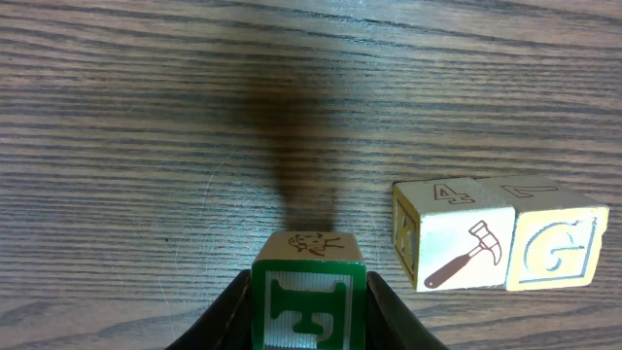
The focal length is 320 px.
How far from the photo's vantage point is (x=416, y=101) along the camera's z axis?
0.114 meters

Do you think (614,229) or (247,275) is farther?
(614,229)

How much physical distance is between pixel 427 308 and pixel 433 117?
3.48 inches

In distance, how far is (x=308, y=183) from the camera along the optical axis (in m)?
0.123

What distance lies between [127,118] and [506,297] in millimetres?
178

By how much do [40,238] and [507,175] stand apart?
0.191 m

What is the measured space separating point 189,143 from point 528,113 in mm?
127

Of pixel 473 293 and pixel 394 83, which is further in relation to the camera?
pixel 473 293

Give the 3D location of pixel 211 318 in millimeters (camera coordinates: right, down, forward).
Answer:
(-20, 30, 65)

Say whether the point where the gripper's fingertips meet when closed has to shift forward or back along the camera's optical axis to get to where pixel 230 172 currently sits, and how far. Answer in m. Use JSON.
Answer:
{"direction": "forward", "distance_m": 0.026}

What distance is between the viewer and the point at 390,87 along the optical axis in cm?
11.3

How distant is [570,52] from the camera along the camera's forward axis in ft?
0.363

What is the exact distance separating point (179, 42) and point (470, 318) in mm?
170

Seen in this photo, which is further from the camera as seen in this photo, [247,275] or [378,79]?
[378,79]

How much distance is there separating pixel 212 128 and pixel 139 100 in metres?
0.027

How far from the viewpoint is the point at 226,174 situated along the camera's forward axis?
121 millimetres

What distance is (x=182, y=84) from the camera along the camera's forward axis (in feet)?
0.361

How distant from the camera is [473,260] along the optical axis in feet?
0.334

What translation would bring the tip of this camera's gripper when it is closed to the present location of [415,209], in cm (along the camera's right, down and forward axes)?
(3.5, -2.3, 0.6)

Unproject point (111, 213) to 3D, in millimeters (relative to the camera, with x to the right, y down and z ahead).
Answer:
(-78, 16, 125)

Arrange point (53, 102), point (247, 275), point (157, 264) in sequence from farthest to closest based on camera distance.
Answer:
point (157, 264) → point (53, 102) → point (247, 275)

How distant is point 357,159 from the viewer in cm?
12.1

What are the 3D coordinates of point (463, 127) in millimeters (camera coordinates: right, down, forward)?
(58, -17, 118)

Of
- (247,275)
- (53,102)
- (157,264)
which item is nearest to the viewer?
(247,275)

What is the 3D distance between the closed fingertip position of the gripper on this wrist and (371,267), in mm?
51

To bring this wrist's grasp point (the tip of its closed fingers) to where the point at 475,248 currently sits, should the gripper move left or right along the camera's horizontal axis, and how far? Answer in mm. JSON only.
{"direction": "right", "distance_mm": 54}

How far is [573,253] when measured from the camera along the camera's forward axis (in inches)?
4.05
